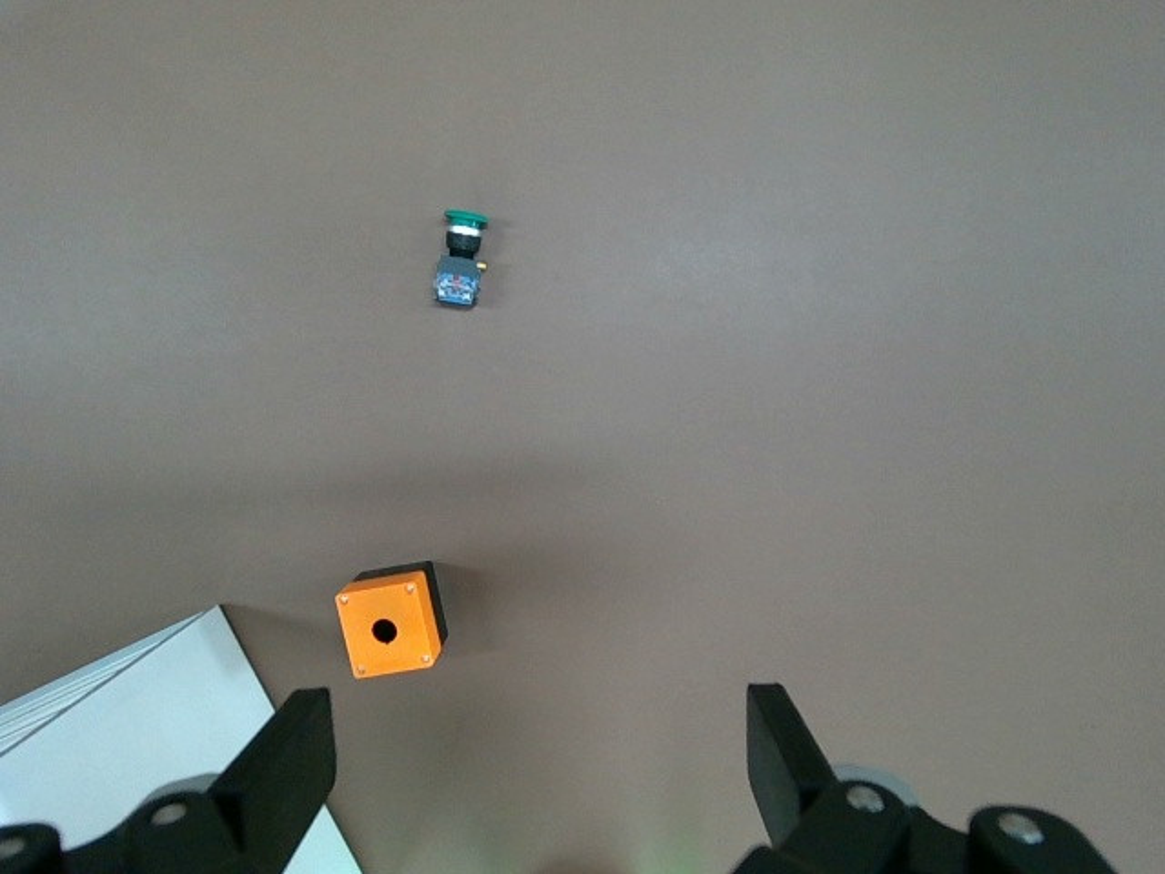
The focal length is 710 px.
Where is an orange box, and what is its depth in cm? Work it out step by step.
Location: (390, 610)
Edges: (382, 570), (402, 670)
Apparent span = sqrt((402 - 382)**2 + (670 - 570)**2) = 102 px
Physical span ~ 9.0 cm
Distance from the camera = focal length * physical span / apparent span = 710 * 9.0 / 102 = 62.6 cm
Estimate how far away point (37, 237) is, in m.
0.63
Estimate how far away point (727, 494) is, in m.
0.65
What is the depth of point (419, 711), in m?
0.69
